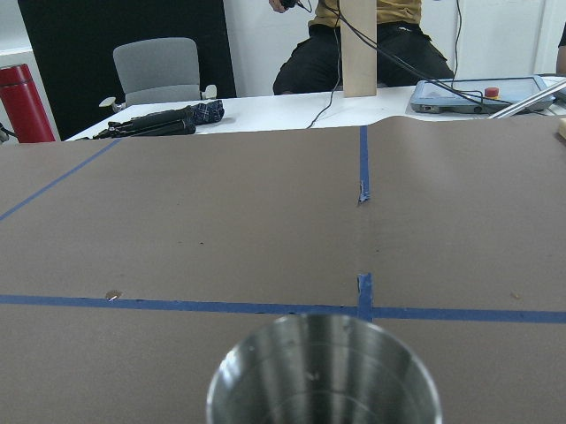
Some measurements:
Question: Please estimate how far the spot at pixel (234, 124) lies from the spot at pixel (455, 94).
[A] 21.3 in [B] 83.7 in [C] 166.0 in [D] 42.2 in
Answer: A

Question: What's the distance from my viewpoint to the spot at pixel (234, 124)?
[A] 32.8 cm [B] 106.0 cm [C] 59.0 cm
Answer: B

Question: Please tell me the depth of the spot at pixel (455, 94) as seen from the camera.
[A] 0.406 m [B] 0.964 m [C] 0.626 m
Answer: B

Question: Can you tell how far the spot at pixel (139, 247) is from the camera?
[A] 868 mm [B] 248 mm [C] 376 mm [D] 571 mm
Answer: C

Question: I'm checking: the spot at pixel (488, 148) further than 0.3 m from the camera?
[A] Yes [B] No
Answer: A

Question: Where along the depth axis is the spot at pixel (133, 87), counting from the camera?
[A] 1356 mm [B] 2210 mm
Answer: B

